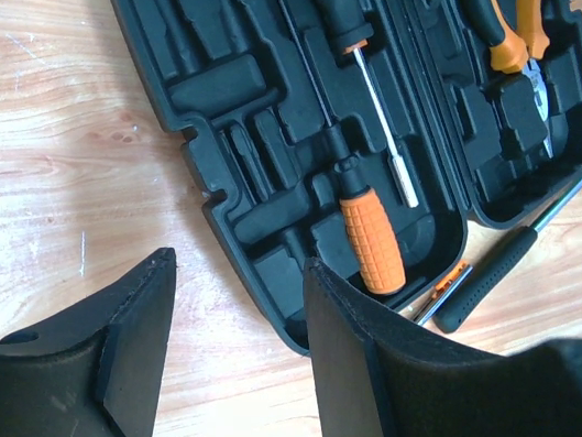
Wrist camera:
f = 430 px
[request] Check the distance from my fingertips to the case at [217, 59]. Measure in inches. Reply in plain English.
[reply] I'd put it at 4.4 inches.
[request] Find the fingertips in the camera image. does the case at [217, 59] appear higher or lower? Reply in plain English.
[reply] The case at [217, 59] is higher in the camera image.
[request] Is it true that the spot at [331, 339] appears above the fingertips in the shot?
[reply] No.
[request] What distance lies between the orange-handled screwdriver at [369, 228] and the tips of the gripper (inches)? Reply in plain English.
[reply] Something like 4.6 inches.
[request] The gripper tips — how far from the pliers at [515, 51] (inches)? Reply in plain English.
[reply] I estimate 10.2 inches.
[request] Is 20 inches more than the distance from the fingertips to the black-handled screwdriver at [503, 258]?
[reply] Yes
